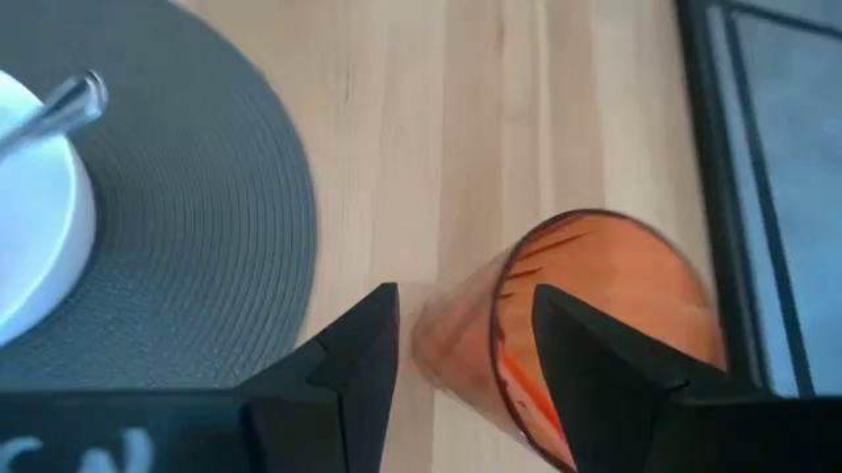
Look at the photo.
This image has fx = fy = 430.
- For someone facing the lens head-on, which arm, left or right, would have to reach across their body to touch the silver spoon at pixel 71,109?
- left
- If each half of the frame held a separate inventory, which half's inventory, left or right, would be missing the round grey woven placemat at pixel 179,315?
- right
